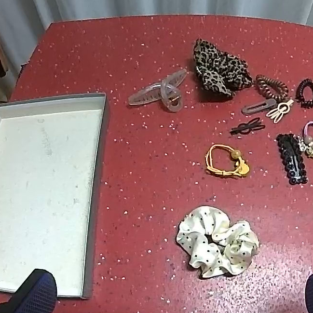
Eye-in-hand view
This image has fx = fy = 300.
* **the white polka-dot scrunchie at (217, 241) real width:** 9.5 cm
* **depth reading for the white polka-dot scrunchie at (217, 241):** 34.1 cm
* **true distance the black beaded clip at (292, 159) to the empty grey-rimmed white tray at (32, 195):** 36.8 cm
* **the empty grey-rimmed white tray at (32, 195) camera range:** 38.5 cm
